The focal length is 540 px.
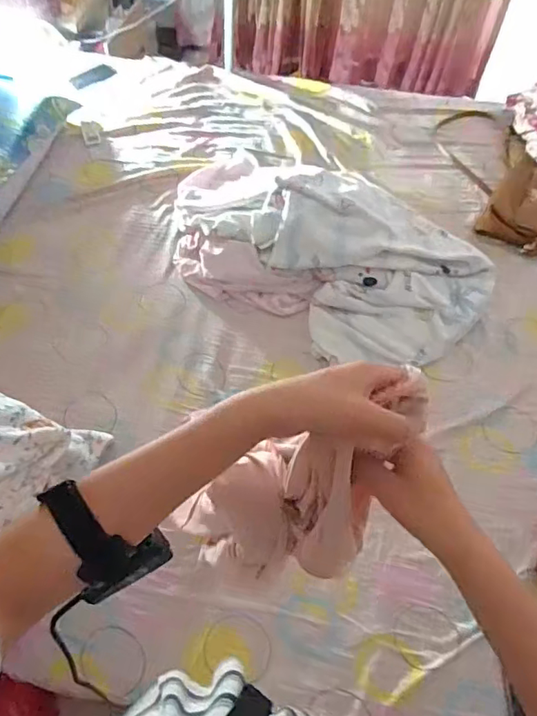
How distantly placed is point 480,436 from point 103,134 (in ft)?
4.41

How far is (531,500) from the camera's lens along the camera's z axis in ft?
3.62

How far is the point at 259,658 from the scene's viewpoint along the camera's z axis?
87.8 centimetres

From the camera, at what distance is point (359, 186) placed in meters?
1.38

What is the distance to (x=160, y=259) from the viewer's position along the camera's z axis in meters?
1.39

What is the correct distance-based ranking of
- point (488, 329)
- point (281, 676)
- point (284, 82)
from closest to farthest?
1. point (281, 676)
2. point (488, 329)
3. point (284, 82)

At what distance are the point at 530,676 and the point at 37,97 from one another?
1.80m

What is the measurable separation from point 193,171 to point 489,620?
4.721 ft

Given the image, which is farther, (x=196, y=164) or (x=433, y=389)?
(x=196, y=164)

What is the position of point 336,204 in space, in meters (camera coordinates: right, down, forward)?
(0.149, -0.351, 1.278)

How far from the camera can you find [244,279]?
1310mm

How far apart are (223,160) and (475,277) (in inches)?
30.60

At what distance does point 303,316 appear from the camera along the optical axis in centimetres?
130.2

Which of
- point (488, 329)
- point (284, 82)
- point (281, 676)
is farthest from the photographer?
point (284, 82)

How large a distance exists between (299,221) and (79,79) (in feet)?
3.38

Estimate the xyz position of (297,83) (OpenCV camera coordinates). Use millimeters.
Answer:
(87, -954, 1927)

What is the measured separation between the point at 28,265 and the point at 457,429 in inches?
41.70

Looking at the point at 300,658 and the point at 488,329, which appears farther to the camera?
the point at 488,329

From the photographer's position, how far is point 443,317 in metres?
1.30

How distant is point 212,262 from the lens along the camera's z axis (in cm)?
131.9

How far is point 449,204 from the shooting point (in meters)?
1.61

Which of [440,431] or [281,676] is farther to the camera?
[440,431]

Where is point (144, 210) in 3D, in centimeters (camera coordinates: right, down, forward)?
(-35.1, -40.7, 147.8)
